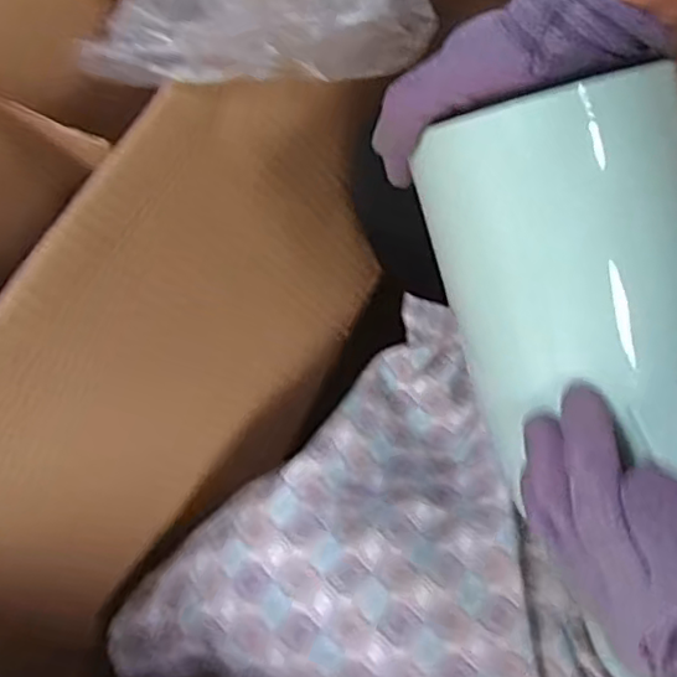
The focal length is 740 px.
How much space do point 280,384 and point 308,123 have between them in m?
0.184

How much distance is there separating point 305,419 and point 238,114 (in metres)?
0.235

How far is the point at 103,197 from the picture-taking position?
402mm

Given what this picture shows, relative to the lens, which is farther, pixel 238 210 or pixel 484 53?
pixel 238 210

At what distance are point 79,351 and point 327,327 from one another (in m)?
0.187

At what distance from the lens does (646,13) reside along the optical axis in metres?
0.260

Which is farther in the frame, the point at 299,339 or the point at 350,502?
the point at 299,339

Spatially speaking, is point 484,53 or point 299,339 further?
point 299,339

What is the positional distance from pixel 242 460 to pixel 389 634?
185 millimetres

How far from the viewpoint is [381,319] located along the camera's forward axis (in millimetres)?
598

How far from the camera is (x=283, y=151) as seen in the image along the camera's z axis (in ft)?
1.565

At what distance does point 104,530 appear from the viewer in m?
0.471

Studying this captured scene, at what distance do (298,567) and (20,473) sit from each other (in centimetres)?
14.8

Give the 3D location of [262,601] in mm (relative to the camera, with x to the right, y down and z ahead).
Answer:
(-34, 125, 410)

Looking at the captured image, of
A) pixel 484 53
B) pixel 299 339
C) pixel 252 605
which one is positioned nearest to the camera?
pixel 484 53

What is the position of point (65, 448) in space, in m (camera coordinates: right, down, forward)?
(-0.140, 0.052, 0.437)

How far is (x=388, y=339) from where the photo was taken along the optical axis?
23.60 inches

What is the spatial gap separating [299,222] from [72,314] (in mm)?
161

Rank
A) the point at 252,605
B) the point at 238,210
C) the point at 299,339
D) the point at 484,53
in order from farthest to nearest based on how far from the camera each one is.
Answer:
1. the point at 299,339
2. the point at 238,210
3. the point at 252,605
4. the point at 484,53

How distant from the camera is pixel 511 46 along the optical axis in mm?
279

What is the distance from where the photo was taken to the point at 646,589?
0.259 m

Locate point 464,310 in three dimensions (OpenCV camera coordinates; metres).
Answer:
(0.064, -0.016, 0.366)

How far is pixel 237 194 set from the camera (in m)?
0.467
